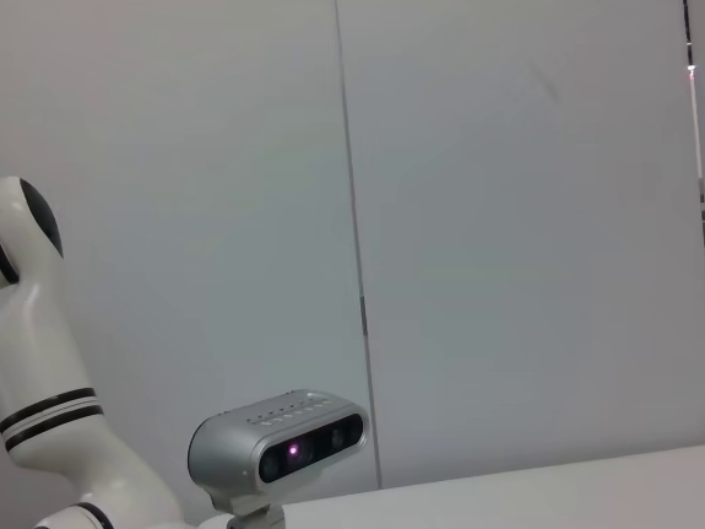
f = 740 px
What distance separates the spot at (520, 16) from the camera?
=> 0.876 meters
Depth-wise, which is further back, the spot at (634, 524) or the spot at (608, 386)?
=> the spot at (608, 386)
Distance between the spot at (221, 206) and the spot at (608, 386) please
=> 0.519 meters
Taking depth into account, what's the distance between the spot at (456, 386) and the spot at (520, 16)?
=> 0.444 meters
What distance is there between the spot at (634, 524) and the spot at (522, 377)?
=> 0.221 meters
